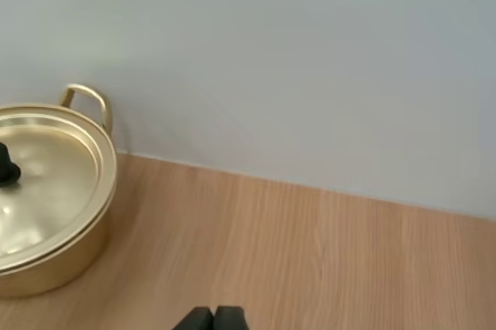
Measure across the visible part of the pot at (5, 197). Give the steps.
Actual span ≈ 16.5 cm
Edges: (12, 106), (12, 297)
Span in the image = 297 − 106 = 191 px
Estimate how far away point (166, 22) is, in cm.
32.9
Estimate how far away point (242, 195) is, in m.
0.430
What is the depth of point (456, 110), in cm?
34.5
